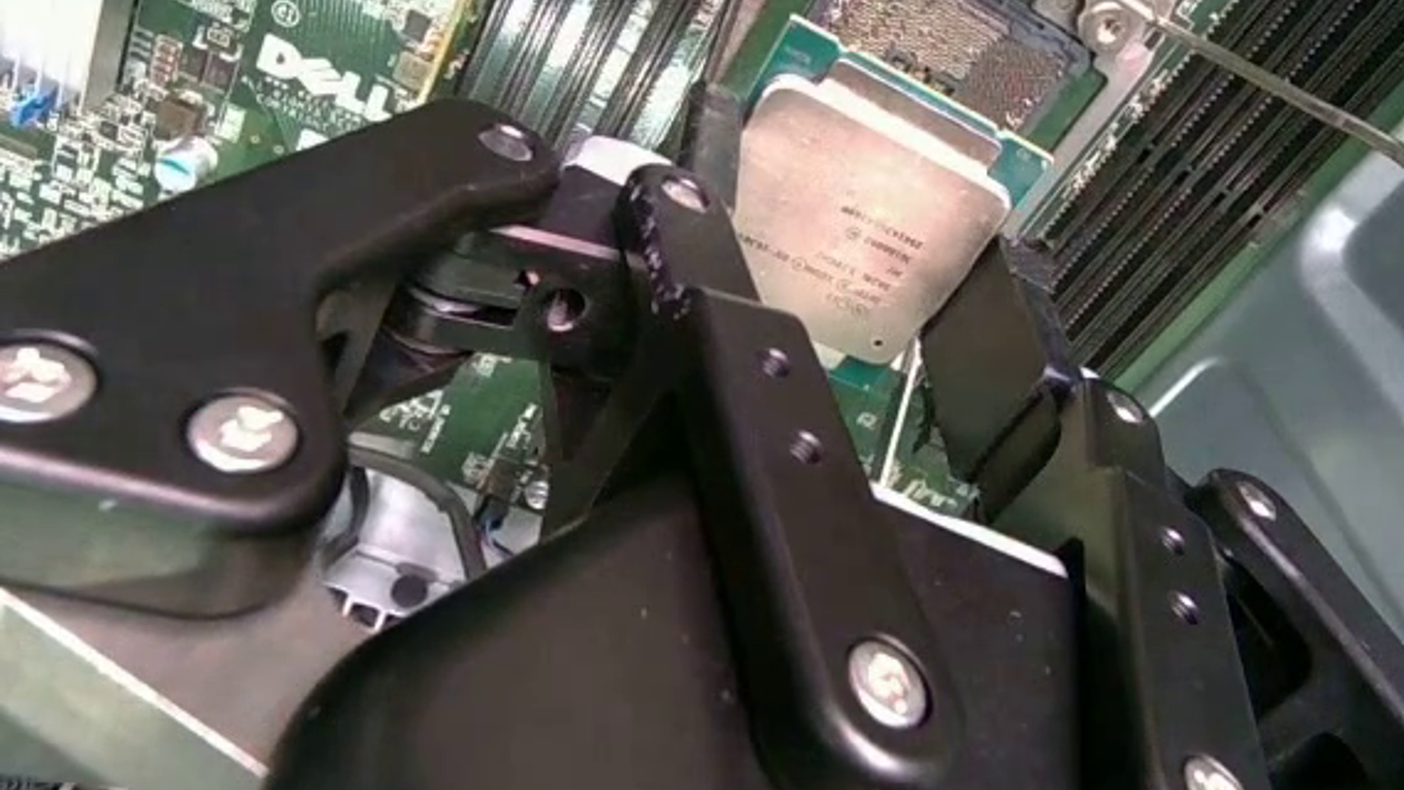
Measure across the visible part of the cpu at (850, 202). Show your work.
Actual size ≈ 4.1 cm
Edges: (740, 141), (969, 268)
Apparent size = √((969 − 740)² + (268 − 141)²) = 262 px
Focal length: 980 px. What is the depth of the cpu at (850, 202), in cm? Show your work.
Distance from the camera = focal length × actual size ÷ apparent size = 980 × 4.1 ÷ 262 = 15.3 cm
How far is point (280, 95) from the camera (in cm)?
19.1
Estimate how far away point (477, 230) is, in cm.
9.8
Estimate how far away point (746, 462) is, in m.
0.074
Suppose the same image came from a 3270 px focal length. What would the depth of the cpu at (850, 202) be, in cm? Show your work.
Distance from the camera = focal length × actual size ÷ apparent size = 3270 × 4.1 ÷ 262 = 51.2 cm
